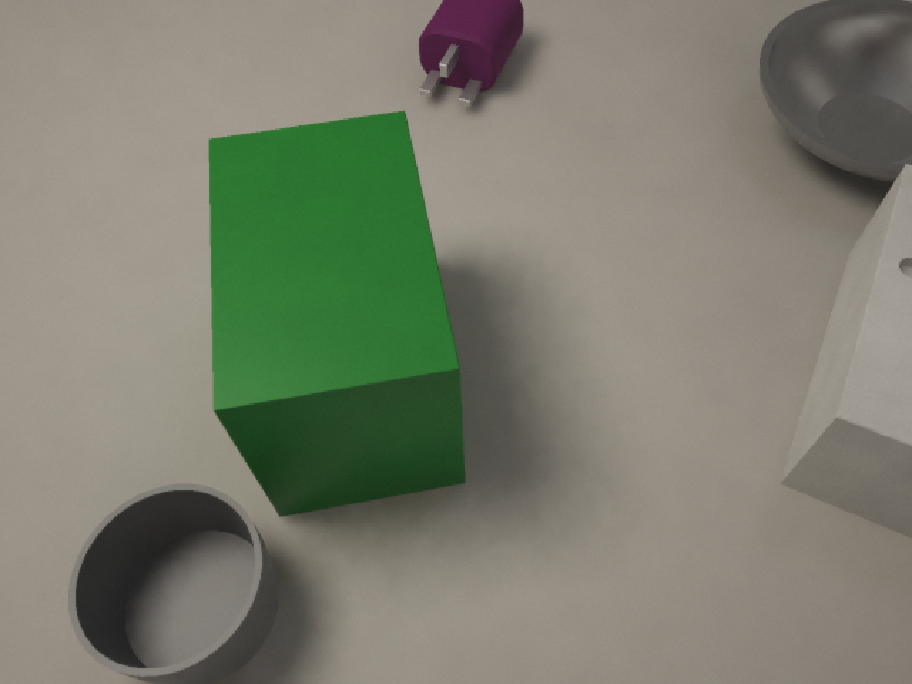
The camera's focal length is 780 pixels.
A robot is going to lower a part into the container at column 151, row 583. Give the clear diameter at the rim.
0.057m
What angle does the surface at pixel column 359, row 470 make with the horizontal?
90°
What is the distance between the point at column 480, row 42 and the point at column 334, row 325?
0.219m
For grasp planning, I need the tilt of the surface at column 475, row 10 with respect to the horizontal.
0°
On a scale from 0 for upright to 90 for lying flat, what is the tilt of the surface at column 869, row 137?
90°
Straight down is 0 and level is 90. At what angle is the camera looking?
32°
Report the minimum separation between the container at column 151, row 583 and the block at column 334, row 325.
0.010m
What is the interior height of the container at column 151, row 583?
0.034m
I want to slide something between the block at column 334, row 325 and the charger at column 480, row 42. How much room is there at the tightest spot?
0.098m
